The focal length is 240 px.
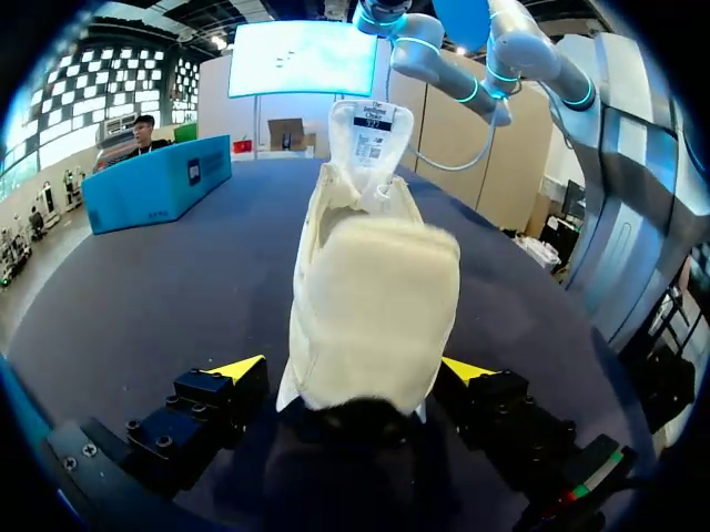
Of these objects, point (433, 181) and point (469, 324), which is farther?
point (433, 181)

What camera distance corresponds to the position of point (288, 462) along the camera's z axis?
0.317 feet

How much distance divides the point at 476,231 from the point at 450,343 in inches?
11.60

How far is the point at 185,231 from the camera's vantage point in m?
0.308

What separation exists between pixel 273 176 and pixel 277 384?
608mm

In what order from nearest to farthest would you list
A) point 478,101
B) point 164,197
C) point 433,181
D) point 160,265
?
point 160,265, point 164,197, point 478,101, point 433,181

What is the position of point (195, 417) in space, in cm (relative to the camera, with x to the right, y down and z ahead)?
(-4.6, 4.3, 4.7)

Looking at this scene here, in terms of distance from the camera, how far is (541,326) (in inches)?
7.76

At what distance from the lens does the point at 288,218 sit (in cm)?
36.1

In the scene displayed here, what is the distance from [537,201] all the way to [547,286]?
2.901m

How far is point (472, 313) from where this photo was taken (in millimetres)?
212

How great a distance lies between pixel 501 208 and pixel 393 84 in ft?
5.985

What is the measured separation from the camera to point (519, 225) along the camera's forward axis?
7.924 feet

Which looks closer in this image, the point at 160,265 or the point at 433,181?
the point at 160,265

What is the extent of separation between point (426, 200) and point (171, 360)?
1.804 feet

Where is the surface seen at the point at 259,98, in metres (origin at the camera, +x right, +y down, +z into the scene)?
(-0.733, -1.354, 1.350)

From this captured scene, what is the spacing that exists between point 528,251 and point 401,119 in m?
2.270

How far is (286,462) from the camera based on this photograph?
9.6 centimetres

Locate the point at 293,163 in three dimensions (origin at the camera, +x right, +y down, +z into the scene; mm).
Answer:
(-222, -403, 789)

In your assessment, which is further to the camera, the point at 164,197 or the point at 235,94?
the point at 235,94

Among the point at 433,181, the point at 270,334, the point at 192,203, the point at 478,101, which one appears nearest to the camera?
the point at 270,334

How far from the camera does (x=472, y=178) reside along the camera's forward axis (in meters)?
2.101

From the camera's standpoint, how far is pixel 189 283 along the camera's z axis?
0.689 ft
